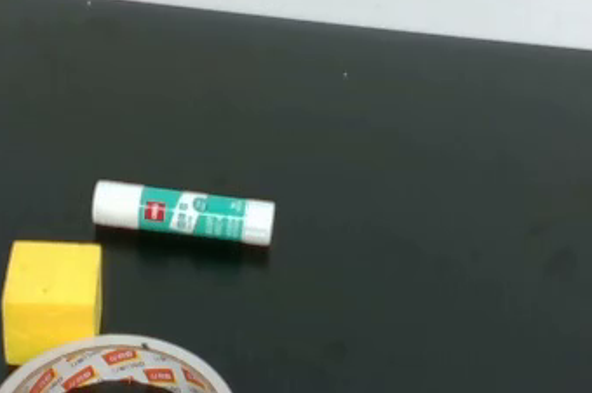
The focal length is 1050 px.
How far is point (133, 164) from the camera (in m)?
0.560
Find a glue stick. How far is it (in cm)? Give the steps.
Location: (122, 206)
Edges: (92, 201), (272, 224)
Span in pixels = √((272 - 92)² + (224 - 201)²) = 181 px
True span ≈ 8.8 cm
Distance = focal length · true span / span in pixels = 1050 · 8.8 / 181 = 51.0 cm
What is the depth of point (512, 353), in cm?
48.0
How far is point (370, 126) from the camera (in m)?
0.611
